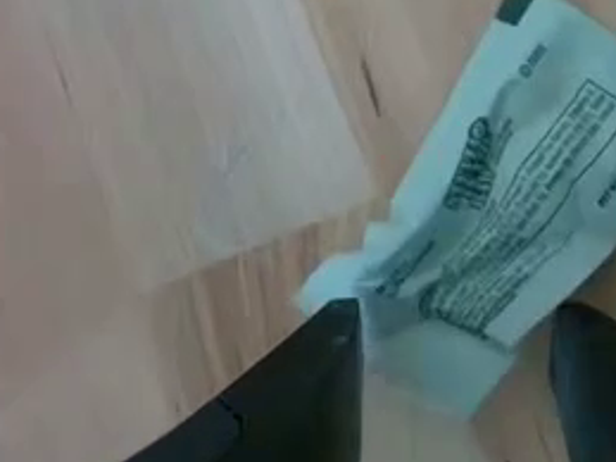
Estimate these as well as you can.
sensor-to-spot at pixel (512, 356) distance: 108 millimetres.
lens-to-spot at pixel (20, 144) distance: 130 millimetres.
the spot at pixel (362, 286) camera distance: 112 millimetres.
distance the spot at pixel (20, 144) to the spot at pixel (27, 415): 44 millimetres.
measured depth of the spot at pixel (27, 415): 132 millimetres.
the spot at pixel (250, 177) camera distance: 119 millimetres.
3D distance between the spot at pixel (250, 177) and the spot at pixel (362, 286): 24 millimetres.
